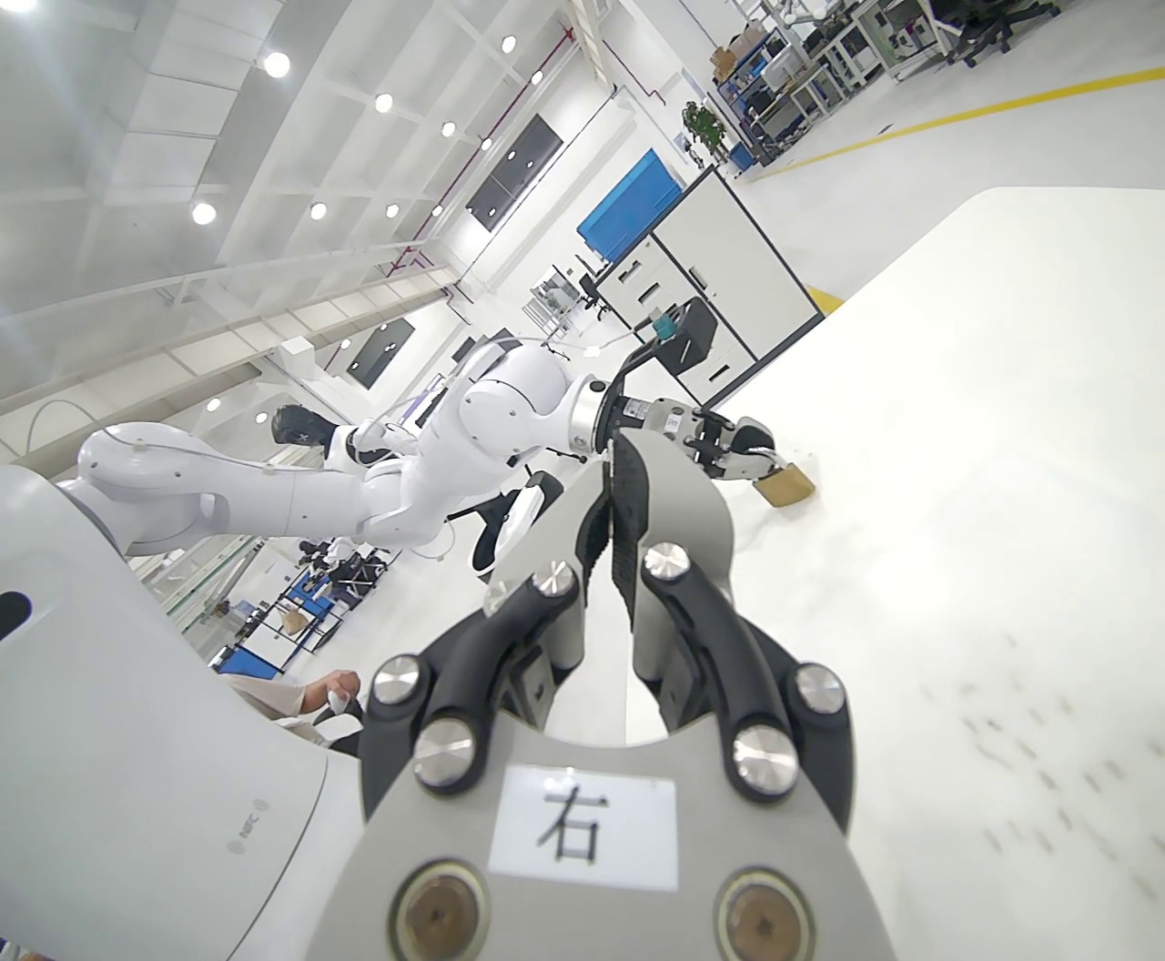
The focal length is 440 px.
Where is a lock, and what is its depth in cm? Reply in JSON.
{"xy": [785, 485], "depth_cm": 38.6}
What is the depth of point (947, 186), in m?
1.933
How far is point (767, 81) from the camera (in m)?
4.619
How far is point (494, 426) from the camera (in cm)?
41.2
